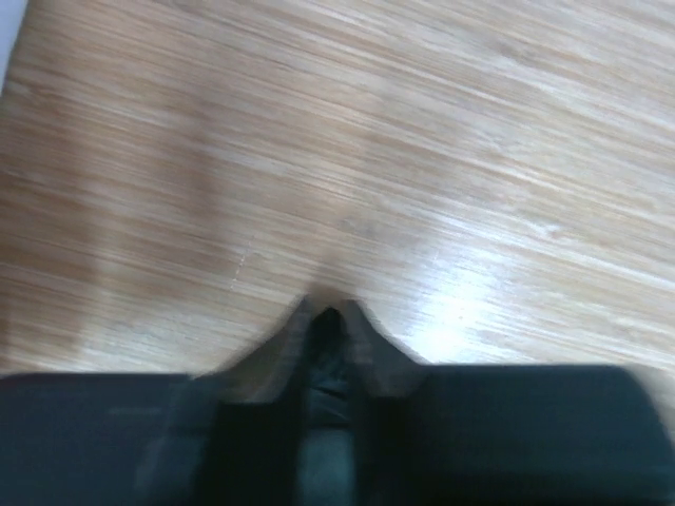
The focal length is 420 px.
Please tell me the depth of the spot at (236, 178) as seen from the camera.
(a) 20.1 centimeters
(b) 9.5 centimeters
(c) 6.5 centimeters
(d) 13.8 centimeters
d

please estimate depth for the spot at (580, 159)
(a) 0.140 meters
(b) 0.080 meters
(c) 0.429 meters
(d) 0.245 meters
a

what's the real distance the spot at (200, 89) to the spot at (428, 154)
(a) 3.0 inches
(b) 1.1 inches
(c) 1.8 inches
a

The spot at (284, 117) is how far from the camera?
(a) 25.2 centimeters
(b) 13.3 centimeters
b

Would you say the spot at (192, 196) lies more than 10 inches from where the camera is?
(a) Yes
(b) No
b

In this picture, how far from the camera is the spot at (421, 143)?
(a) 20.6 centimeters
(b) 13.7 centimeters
b

